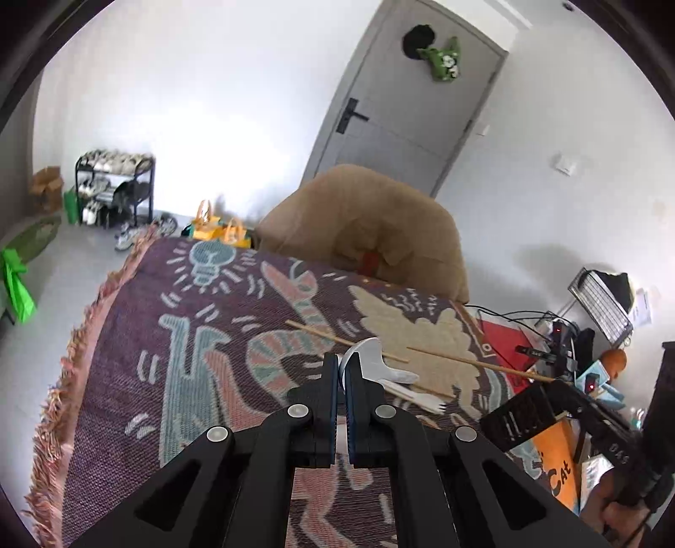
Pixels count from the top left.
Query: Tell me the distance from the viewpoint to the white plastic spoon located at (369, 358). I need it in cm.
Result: Estimated at 14.2 cm.
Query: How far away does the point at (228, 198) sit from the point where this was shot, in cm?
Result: The depth is 150.0 cm.
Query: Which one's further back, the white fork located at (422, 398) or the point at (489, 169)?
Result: The farther one is the point at (489, 169).
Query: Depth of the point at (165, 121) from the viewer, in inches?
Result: About 41.5 in.
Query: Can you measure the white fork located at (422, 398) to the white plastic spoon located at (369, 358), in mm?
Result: Looks like 233 mm.
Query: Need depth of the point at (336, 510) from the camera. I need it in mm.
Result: The camera is 187 mm from the point at (336, 510).
